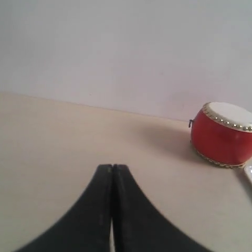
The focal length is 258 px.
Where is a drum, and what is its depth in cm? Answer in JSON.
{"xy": [226, 134], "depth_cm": 50.9}
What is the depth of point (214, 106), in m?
0.55
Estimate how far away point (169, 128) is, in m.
0.66
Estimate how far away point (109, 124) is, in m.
0.62
